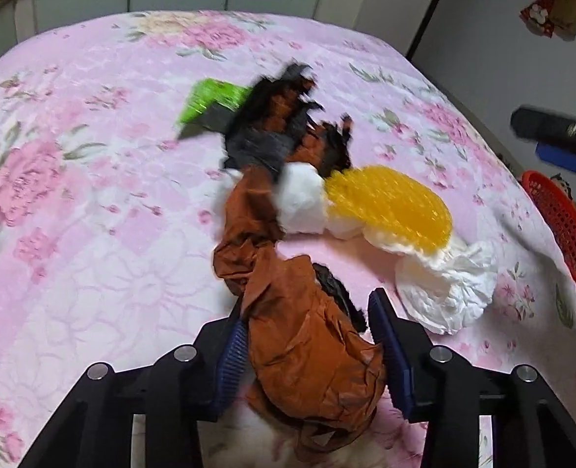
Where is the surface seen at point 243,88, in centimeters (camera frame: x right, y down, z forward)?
(-3.8, -12.0, 22.7)

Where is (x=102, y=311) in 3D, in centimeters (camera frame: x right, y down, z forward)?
(-9.2, 3.8, 12.5)

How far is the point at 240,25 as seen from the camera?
0.332 meters

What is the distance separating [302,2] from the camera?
95.2cm

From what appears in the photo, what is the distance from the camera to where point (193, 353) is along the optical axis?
7.5cm

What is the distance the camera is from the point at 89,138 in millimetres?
182

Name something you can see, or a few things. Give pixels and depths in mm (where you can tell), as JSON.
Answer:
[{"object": "black-and-brown wrapper", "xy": [281, 133]}, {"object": "yellow foam net", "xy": [389, 207]}, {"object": "pink floral tablecloth", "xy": [65, 217], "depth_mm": 147}, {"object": "green packet", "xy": [213, 101], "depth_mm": 188}, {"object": "crumpled brown bag", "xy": [306, 354], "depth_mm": 86}]

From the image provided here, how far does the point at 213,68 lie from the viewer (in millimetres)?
261

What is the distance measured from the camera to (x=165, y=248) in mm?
152

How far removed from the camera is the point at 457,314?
5.37 inches

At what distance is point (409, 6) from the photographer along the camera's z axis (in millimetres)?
822

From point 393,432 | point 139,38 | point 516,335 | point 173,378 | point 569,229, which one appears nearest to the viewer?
point 173,378

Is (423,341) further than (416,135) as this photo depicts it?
No

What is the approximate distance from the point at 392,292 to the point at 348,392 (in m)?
0.095

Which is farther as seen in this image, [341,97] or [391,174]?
[341,97]

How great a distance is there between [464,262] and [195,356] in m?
0.135

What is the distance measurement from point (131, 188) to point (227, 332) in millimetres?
128

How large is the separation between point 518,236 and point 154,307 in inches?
11.31
